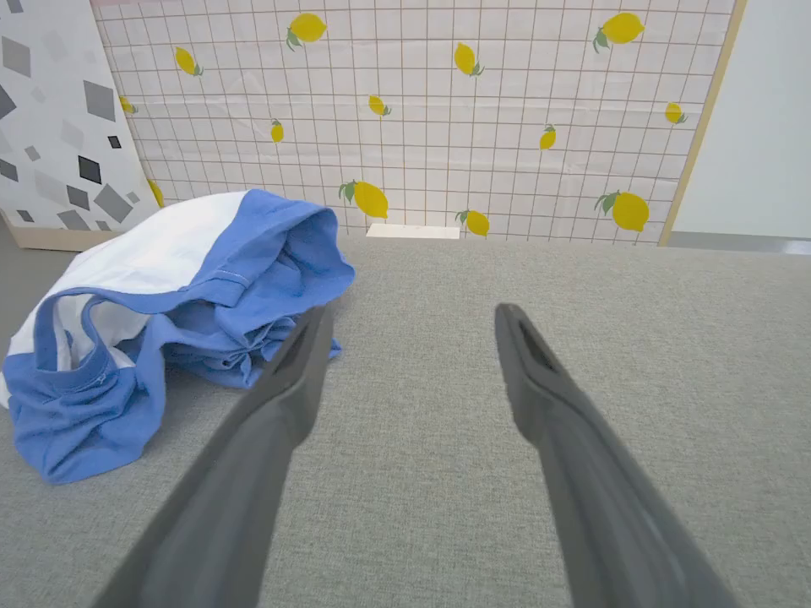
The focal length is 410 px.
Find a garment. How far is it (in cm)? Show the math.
Location: (172, 313)
Edge pixels: (11, 417), (333, 213)
Size in the image = sqrt((333 - 11)^2 + (417 - 213)^2) = 381 px
Physical size: about 25.8 cm
Depth = focal length * physical size / size in the image = 410 * 25.8 / 381 = 27.8 cm
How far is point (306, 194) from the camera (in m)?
0.999
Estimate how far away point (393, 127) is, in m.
0.888
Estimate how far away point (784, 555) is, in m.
0.188
